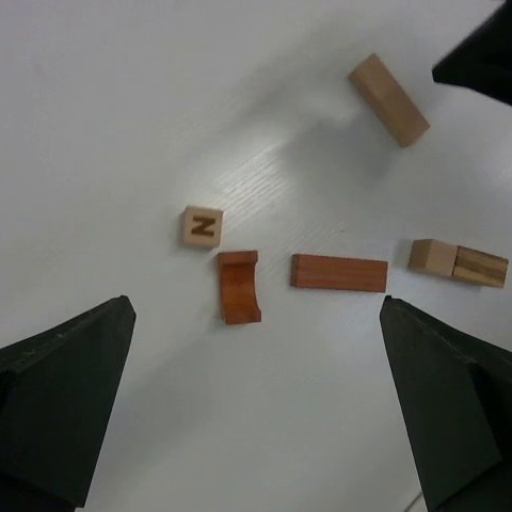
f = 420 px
Of the small cube @ x=202, y=232 and the tan block @ x=432, y=256, how many sit further right in the photo than the tan block @ x=432, y=256: none or one? Answer: None.
Suppose the picture is rotated 360 degrees. Which side of the gripper would the small cube @ x=202, y=232 then be on, left or right? Answer: Left.
